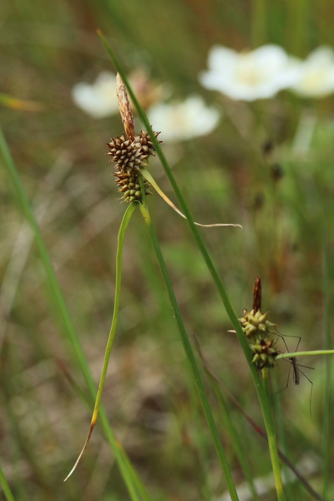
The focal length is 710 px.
[request] How far away from the viewer does the crane fly sit, in centimeters? Return JSON.
[reply] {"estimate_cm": 15.1}
[request] How far away from the viewer does the green grass blade at (112, 327) sit, in centimeters? Return JSON.
[reply] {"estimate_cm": 13.3}
[request] How far away from the viewer does the brown spikelet at (125, 108) sit, in centimeters? Return JSON.
[reply] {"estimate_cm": 13.1}
[request] How far away from the viewer does the point at (259, 334) sit, in centimeters? Return JSON.
[reply] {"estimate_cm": 13.3}
[request] How far is the green grass blade at (112, 327) to the brown spikelet at (125, 108), in centimeters? Return JSON.
[reply] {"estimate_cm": 4.1}
[request] How far would I have to move to get from the point at (259, 334) to the crane fly at (296, 368) in a straight line, in centimeters? Return JSON.
[reply] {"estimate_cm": 2.2}
